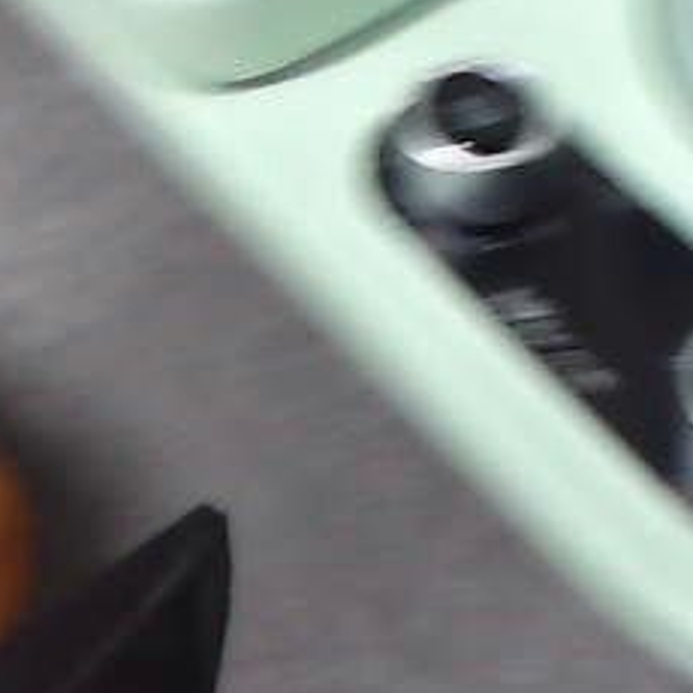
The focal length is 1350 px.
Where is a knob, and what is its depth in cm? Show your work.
Pixel: (477, 164)
Edges: (457, 66), (489, 228)
Span in pixels = √((489 - 457)² + (228 - 66)²) = 165 px
Real span ≈ 3.7 cm
Distance from the camera = focal length · real span / span in pixels = 1350 · 3.7 / 165 = 30.3 cm
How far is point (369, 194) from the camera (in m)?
0.297
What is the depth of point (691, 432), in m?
0.255
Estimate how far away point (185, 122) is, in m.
0.312
